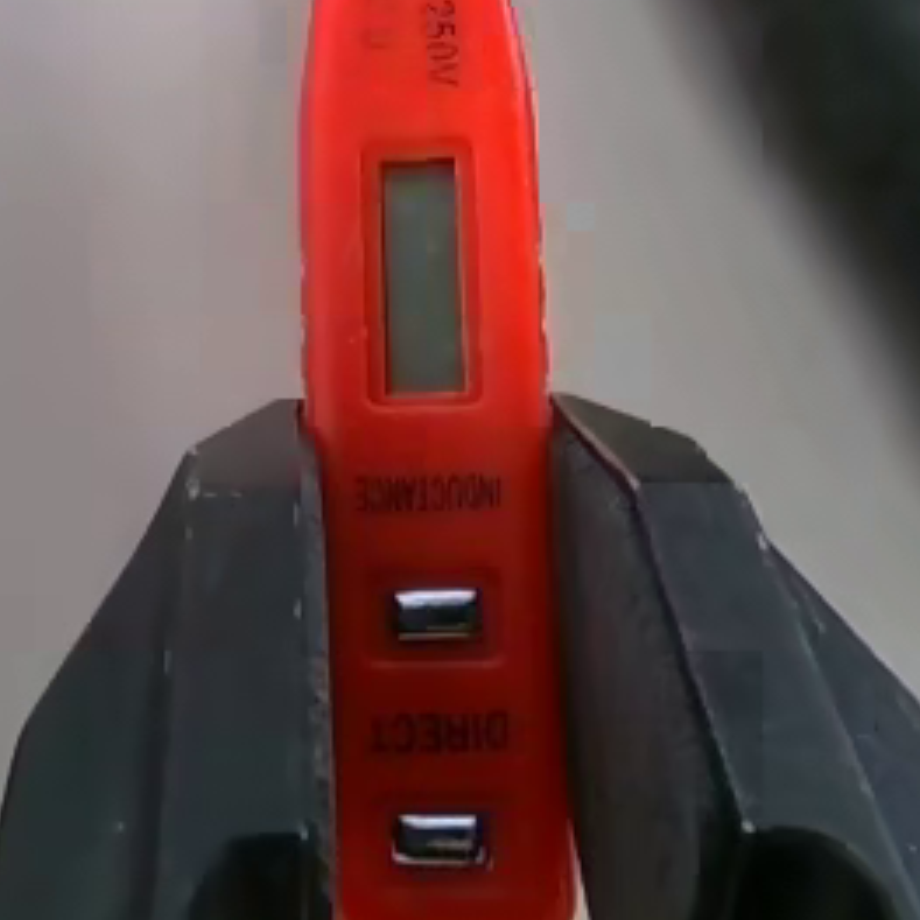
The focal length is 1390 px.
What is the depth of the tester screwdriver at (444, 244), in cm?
8.9
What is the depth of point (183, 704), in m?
0.07
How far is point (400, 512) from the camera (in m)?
0.09
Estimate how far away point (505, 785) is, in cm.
8.5
